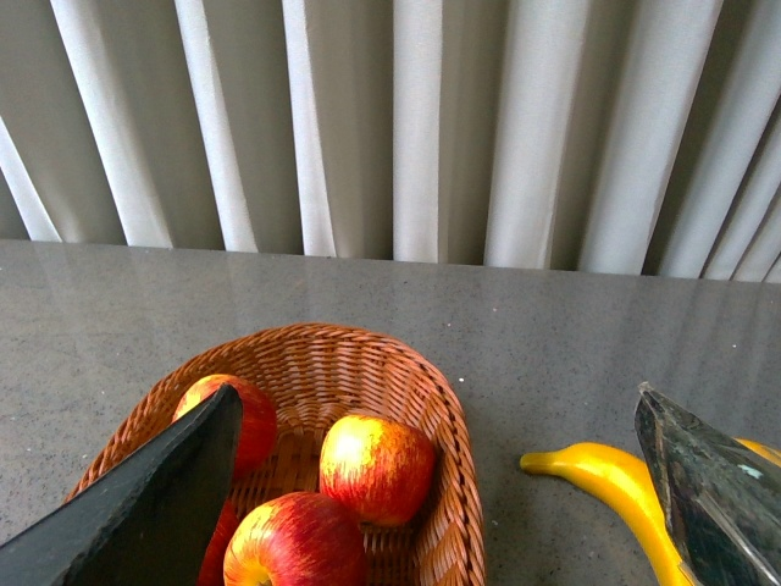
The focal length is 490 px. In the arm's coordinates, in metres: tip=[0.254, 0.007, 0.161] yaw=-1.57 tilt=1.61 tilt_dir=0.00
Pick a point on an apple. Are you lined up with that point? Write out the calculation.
Apple: at (299, 540)
Going straight down, the gripper lands: below the image
Gap right in the image ≈ -0.050 m
Gap up in the image ≈ 0.075 m
Image right, in the arm's axes = (cos(yaw), sin(yaw)) = (cos(-1.57), sin(-1.57)) = (0.001, -1.000)
Image up, in the arm's axes = (-sin(yaw), cos(yaw)) = (1.000, 0.001)
Move = gap right × image right + gap up × image up = -0.050 × (0.001, -1.000) + 0.075 × (1.000, 0.001) = (0.075, 0.050) m
Goal = tip + move = (0.254, 0.007) + (0.075, 0.050) = (0.329, 0.057) m
Length of the move = √(0.075² + 0.050²) = 0.090 m
Lined up (within 0.02 m)? 0.090 ≥ 0.02, so no
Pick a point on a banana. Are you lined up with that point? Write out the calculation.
Banana: at (603, 470)
Going straight down, the gripper lands: below the image
Gap right in the image ≈ 0.151 m
Gap up in the image ≈ 0.172 m
Image right, in the arm's axes = (cos(yaw), sin(yaw)) = (cos(-1.57), sin(-1.57)) = (0.001, -1.000)
Image up, in the arm's axes = (-sin(yaw), cos(yaw)) = (1.000, 0.001)
Move = gap right × image right + gap up × image up = 0.151 × (0.001, -1.000) + 0.172 × (1.000, 0.001) = (0.172, -0.151) m
Goal = tip + move = (0.254, 0.007) + (0.172, -0.151) = (0.426, -0.144) m
Length of the move = √(0.172² + (-0.151)²) = 0.229 m
Lined up (within 0.02 m)? 0.229 ≥ 0.02, so no
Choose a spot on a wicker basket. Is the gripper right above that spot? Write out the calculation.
Wicker basket: at (323, 371)
Going straight down, the gripper lands: below the image
Gap right in the image ≈ -0.061 m
Gap up in the image ≈ 0.270 m
Image right, in the arm's axes = (cos(yaw), sin(yaw)) = (cos(-1.57), sin(-1.57)) = (0.001, -1.000)
Image up, in the arm's axes = (-sin(yaw), cos(yaw)) = (1.000, 0.001)
Move = gap right × image right + gap up × image up = -0.061 × (0.001, -1.000) + 0.270 × (1.000, 0.001) = (0.270, 0.061) m
Goal = tip + move = (0.254, 0.007) + (0.270, 0.061) = (0.524, 0.068) m
Length of the move = √(0.270² + 0.061²) = 0.277 m
Lined up (within 0.02 m)? 0.277 ≥ 0.02, so no
